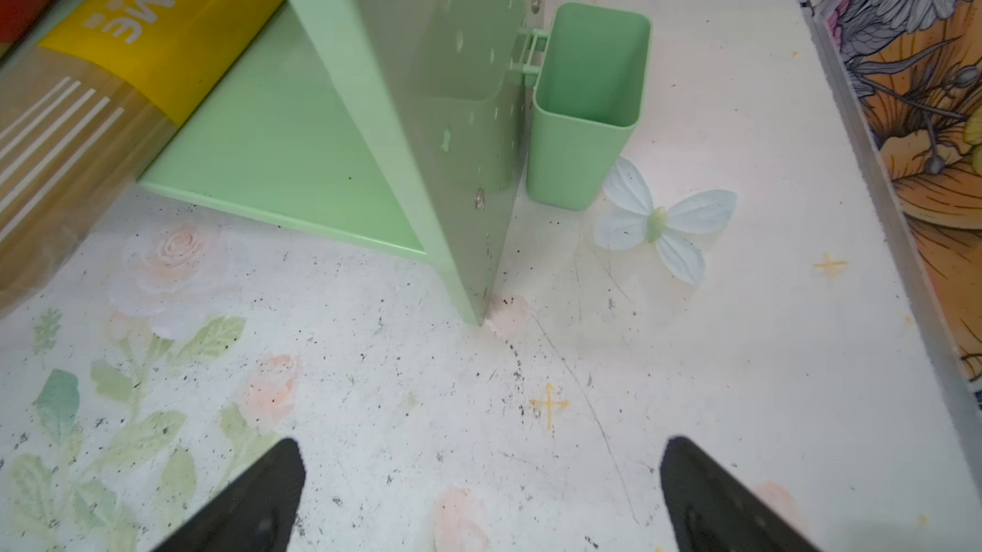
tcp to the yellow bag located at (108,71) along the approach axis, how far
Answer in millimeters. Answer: 124 millimeters
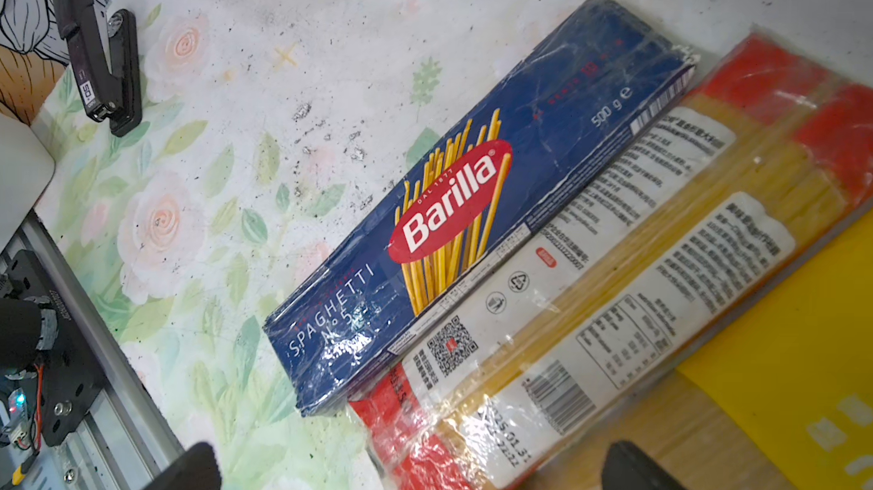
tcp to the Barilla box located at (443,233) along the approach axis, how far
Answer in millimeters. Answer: 125 millimeters
